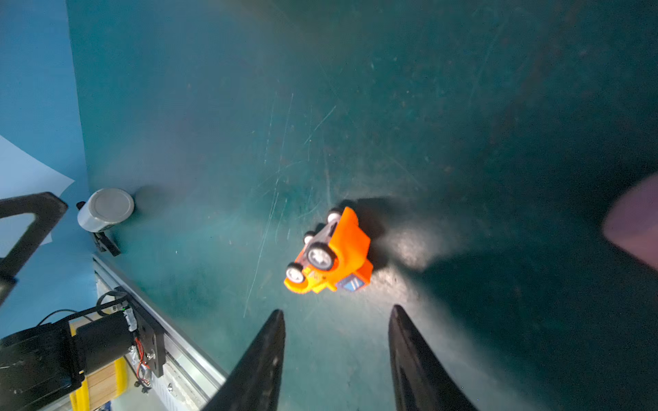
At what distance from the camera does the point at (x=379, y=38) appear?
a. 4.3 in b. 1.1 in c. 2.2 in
a.

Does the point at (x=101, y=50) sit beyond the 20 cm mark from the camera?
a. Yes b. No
a.

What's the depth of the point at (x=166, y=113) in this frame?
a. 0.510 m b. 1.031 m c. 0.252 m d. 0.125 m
c.

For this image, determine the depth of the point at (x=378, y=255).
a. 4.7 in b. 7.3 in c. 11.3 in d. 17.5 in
a.

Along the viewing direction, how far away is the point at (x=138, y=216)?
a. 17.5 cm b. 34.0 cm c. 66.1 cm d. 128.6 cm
b.

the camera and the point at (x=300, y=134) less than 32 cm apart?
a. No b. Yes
b.

